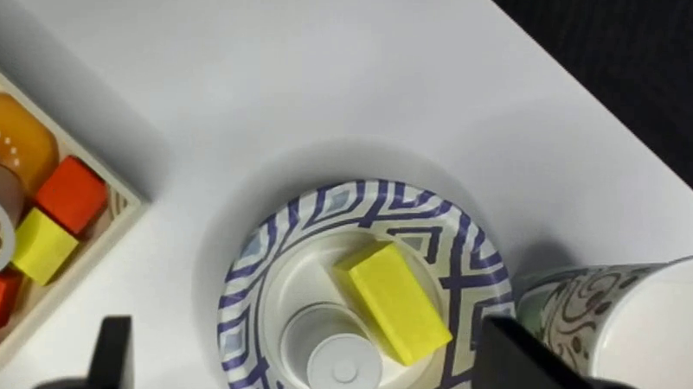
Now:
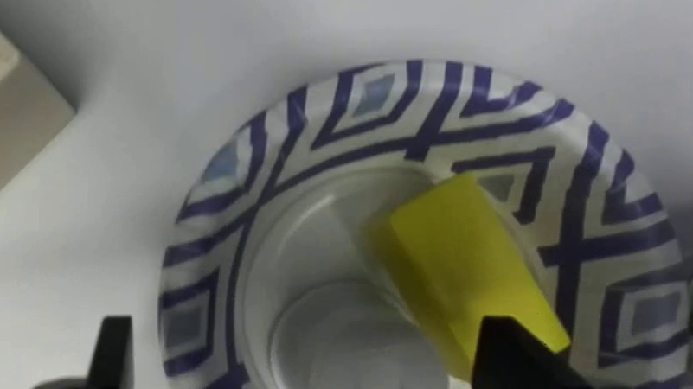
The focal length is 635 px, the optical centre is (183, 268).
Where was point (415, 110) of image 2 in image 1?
[362, 206]
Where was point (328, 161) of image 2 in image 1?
[312, 232]
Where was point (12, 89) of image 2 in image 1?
[133, 216]
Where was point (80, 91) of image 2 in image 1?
[151, 191]
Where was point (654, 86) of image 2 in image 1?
[508, 172]
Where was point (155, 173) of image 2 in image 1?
[202, 239]
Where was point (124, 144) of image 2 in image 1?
[181, 222]
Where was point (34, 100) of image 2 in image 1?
[138, 213]
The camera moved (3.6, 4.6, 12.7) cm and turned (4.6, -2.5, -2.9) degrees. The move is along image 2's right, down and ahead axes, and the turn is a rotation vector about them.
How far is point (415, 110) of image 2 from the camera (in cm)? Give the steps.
Match in image 1: (362, 206)
Lens distortion: small
With the camera's turn undone = (362, 206) rotated by (-4.6, 2.5, 2.9) degrees = (393, 267)
Disparity in y = 267 − 110 = 157 px
Pixels from centre = 267 − 268 = -1 px
Depth = (focal length × move down − pixels from centre × move ahead) ÷ disparity = (635 × 4.6 − (-1) × 12.7) ÷ 157 = (2921 − (-12.7)) ÷ 157 = 2933.7 ÷ 157 = 18.7 cm
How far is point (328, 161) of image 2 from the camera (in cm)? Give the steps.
Match in image 1: (312, 232)
Lens distortion: small
With the camera's turn undone = (312, 232) rotated by (-4.6, 2.5, 2.9) degrees = (341, 290)
Disparity in y = 290 − 161 = 129 px
Pixels from centre = 290 − 268 = 22 px
Depth = (focal length × move down − pixels from centre × move ahead) ÷ disparity = (635 × 4.6 − 22 × 12.7) ÷ 129 = (2921 − 279.4) ÷ 129 = 2641.6 ÷ 129 = 20.5 cm
